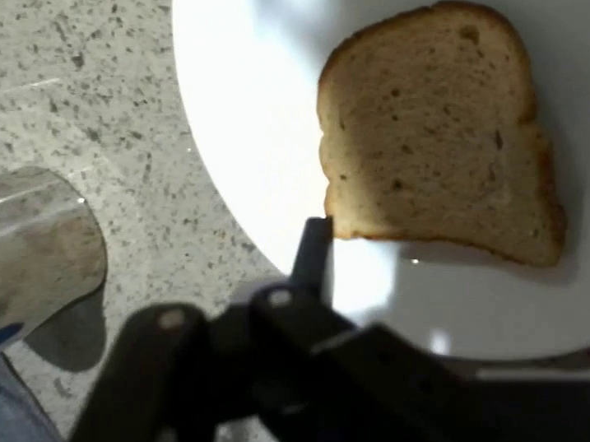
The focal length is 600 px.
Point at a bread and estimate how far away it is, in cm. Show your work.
Position in the image: (433, 151)
Edge pixels: (423, 8), (448, 240)
Apparent size = sqrt((448 - 423)^2 + (240 - 8)^2) = 233 px
Real size: about 8.0 cm
Distance from the camera = focal length * real size / apparent size = 600 * 8.0 / 233 = 20.6 cm
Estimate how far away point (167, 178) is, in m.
0.307
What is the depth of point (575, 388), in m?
0.094
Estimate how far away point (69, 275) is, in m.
0.320
